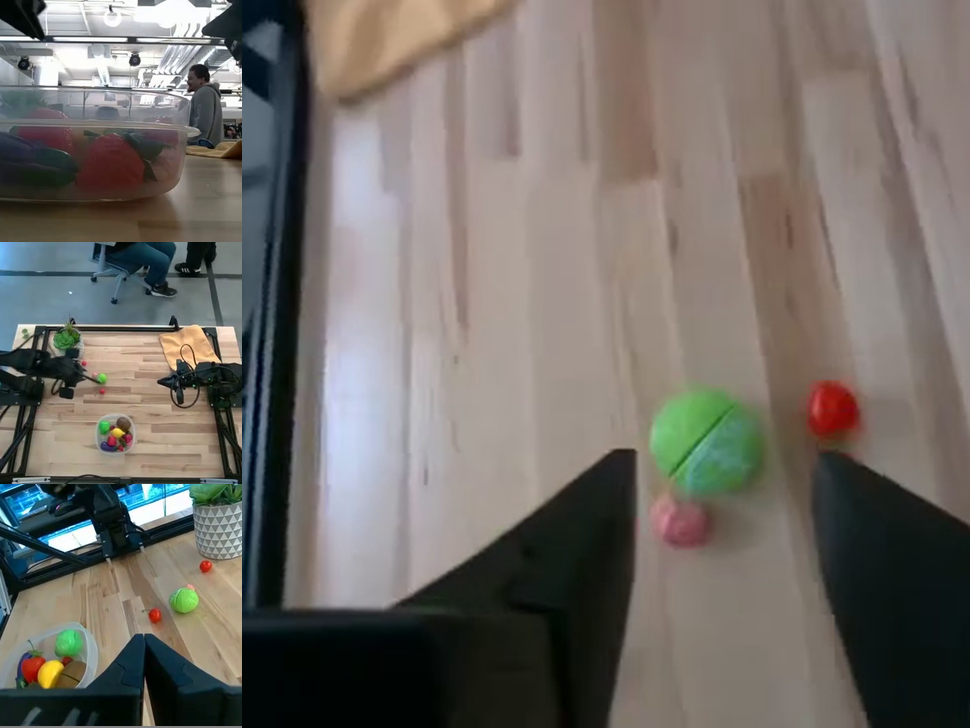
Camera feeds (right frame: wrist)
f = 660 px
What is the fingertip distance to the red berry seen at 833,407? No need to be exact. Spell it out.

Nineteen centimetres.

